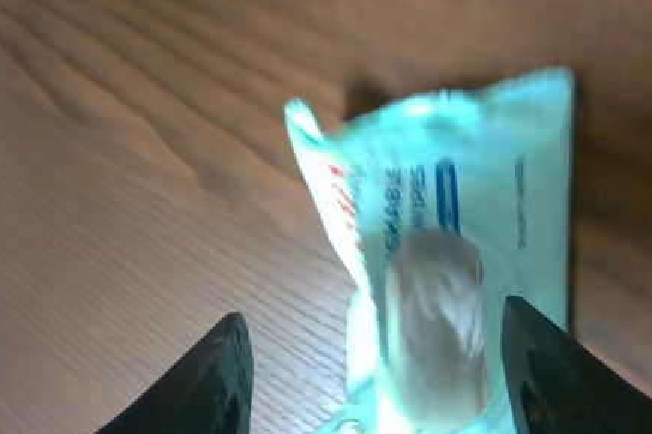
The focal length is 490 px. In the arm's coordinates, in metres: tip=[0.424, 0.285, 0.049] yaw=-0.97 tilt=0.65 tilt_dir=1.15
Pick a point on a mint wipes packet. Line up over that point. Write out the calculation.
Mint wipes packet: at (448, 162)
Going straight down, the gripper lands at: (392, 328)
Gap right in the image ≈ 0.012 m
Gap up in the image ≈ 0.039 m
Image right, in the arm's axes = (cos(yaw), sin(yaw)) = (cos(-0.97), sin(-0.97)) = (0.565, -0.825)
Image up, in the arm's axes = (-sin(yaw), cos(yaw)) = (0.825, 0.565)
Move = gap right · image right + gap up · image up = 0.012 · (0.565, -0.825) + 0.039 · (0.825, 0.565) = (0.039, 0.012) m
Goal = tip + move = (0.424, 0.285) + (0.039, 0.012) = (0.463, 0.297) m
Length of the move = √(0.039² + 0.012²) = 0.041 m
Lined up already (within 0.02 m)? 0.041 ≥ 0.02, so no
